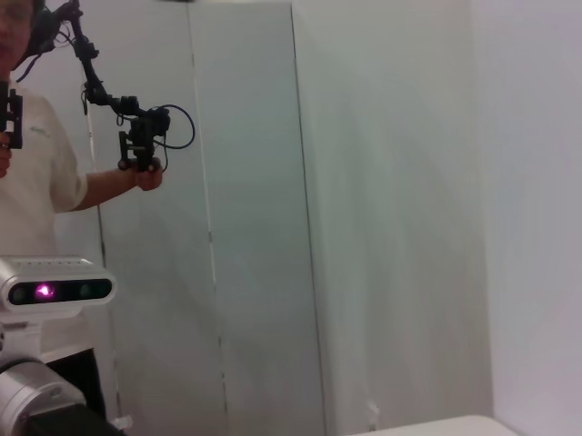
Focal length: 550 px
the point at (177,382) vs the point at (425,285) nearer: point at (425,285)
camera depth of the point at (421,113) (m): 1.15
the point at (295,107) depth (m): 2.01
